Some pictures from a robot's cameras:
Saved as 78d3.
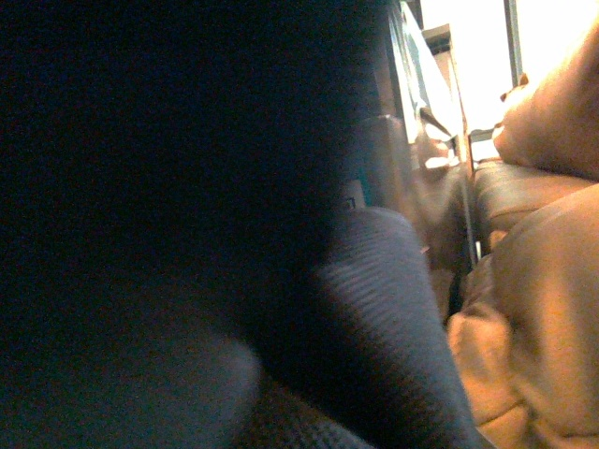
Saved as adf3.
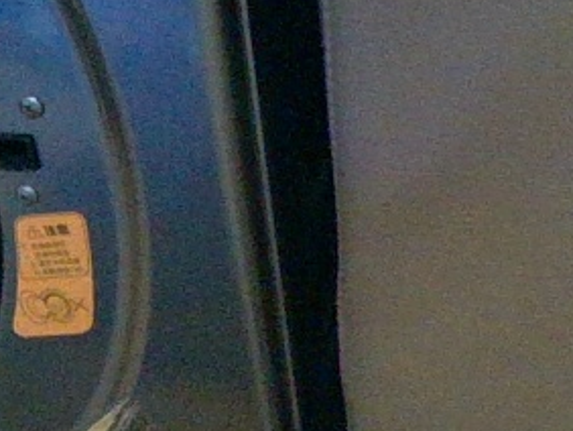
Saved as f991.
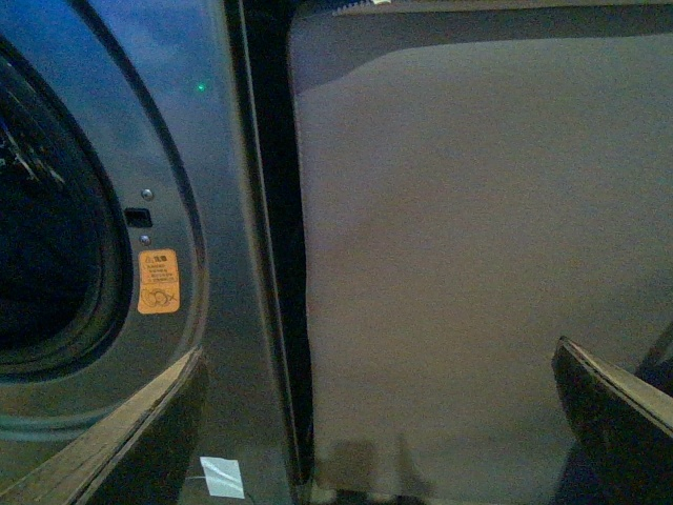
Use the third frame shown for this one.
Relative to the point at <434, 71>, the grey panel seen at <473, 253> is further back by 6 cm.
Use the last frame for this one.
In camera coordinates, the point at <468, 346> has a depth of 34 cm.
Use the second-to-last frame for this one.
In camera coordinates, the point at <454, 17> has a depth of 27 cm.
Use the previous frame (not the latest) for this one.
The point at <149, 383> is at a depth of 36 cm.
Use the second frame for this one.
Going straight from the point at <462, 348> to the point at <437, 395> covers 3 cm.
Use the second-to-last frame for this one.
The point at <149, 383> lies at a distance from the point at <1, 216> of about 9 cm.
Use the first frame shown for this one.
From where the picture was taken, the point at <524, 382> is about 14 cm away.
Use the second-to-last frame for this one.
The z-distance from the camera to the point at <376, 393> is 36 cm.
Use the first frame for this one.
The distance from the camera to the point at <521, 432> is 13 cm.
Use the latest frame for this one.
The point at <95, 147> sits 28 cm from the camera.
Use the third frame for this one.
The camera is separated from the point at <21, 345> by 40 cm.
